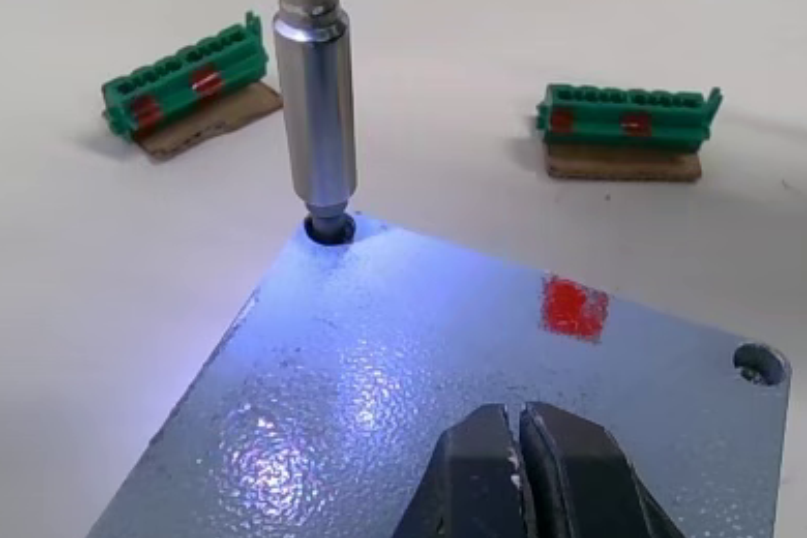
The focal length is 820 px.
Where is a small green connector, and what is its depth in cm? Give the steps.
Location: (226, 58)
Edge pixels: (175, 53), (199, 103)
Size in pixels = sqrt((199 - 175)^2 + (103 - 53)^2) = 55 px
Actual size: about 1.3 cm
Depth = focal length * actual size / size in pixels = 820 * 1.3 / 55 = 19.4 cm
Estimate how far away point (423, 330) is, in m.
0.118
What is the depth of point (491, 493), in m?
0.077
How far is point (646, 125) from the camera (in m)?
0.201
